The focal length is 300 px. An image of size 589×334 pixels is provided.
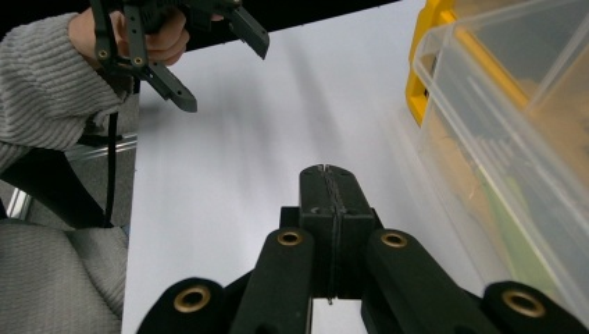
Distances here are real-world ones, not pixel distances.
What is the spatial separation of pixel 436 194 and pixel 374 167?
2.55 inches

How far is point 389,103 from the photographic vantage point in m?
0.361

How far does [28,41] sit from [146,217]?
20.1cm

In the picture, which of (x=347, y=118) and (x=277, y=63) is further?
(x=277, y=63)

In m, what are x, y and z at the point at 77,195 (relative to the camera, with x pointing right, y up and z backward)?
(-0.335, -0.044, -0.463)

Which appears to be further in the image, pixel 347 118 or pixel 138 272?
pixel 347 118

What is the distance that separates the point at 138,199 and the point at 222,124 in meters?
0.128

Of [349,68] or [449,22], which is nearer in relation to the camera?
[449,22]

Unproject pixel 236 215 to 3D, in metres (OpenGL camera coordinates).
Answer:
(-0.057, -0.048, -0.304)

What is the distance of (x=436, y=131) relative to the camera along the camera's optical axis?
0.986 ft

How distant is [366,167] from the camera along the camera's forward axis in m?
0.317

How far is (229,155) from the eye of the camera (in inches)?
13.56

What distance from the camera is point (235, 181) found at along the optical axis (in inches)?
12.78

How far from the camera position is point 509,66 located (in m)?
0.200

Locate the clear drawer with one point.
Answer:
(527, 139)

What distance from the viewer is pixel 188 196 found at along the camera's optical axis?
321 mm

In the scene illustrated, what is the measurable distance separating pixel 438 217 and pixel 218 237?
0.208 m

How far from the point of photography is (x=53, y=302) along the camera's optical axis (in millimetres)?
311
